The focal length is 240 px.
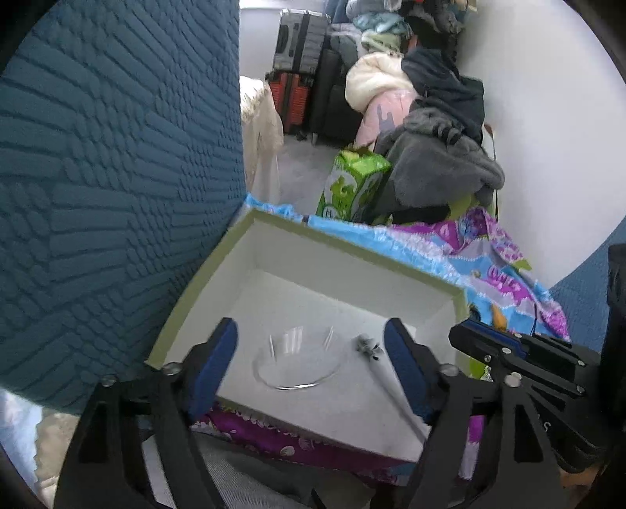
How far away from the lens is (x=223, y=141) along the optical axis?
23.7 centimetres

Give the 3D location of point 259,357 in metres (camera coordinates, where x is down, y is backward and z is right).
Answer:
(0.111, -0.249, -0.057)

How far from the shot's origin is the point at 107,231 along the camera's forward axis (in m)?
0.10

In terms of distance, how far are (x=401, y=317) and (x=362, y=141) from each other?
0.92 meters

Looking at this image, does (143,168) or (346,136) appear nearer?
(143,168)

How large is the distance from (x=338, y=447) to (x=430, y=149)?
2.307 ft

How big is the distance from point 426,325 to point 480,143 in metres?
0.71

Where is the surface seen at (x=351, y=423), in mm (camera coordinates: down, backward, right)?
(180, -216, 46)

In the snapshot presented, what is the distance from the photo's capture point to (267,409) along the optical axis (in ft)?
0.70

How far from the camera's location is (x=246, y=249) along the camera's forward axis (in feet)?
0.84

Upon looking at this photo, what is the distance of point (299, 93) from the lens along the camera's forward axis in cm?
117.4

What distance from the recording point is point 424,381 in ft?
0.22

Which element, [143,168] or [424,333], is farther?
[424,333]

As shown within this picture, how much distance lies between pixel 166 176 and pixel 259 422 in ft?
0.80

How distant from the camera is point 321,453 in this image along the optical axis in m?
0.19

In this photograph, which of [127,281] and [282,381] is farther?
[282,381]

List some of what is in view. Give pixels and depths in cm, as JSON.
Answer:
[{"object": "box", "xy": [344, 245], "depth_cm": 23.4}, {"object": "blue textured cushion", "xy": [117, 176], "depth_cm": 10.2}, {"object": "thin pin", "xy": [365, 346], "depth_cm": 27.2}, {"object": "green carton", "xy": [351, 188], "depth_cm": 68.5}]

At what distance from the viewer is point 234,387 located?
22.2 centimetres
